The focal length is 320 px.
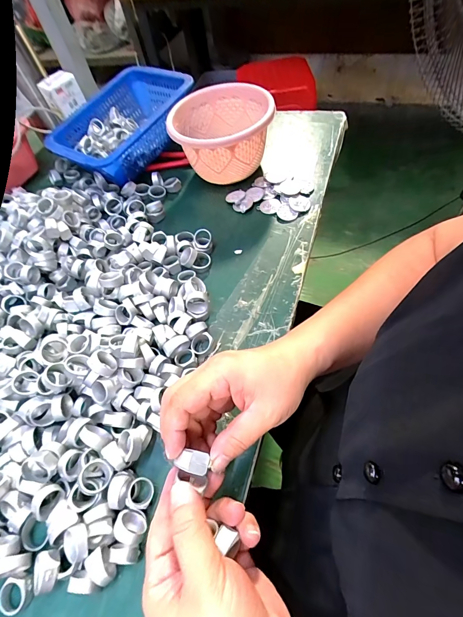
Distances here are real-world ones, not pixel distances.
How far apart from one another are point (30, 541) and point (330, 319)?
1.042 feet

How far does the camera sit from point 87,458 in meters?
0.285

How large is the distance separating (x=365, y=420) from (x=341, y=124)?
0.508 m

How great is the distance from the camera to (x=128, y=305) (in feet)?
1.170

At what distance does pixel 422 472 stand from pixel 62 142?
0.610m

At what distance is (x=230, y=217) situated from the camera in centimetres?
44.8

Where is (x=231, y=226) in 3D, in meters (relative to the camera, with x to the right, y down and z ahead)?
(0.000, -0.114, 0.438)

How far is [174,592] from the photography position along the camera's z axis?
0.576ft

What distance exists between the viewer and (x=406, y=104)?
6.058 feet

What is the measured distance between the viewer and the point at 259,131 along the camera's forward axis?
1.343 ft

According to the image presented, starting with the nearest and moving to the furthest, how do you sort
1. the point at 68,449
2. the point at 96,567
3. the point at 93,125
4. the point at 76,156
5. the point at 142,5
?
the point at 96,567
the point at 68,449
the point at 76,156
the point at 93,125
the point at 142,5

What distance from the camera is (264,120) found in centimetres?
40.4

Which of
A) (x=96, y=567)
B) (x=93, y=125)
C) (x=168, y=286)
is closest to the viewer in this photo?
(x=96, y=567)

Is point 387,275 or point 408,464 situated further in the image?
point 387,275

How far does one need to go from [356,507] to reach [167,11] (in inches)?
72.31

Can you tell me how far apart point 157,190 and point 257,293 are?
0.246m

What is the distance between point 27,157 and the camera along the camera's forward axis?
1.756 ft

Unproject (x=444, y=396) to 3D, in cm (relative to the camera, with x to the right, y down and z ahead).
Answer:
(10.4, 4.3, 15.4)

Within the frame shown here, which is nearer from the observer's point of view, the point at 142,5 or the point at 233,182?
the point at 233,182

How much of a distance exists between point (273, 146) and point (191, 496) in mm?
527

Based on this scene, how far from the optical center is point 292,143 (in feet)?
1.734

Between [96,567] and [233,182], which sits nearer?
[96,567]

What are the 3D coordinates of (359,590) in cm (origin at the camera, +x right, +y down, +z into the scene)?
(6.5, 14.3, 16.0)
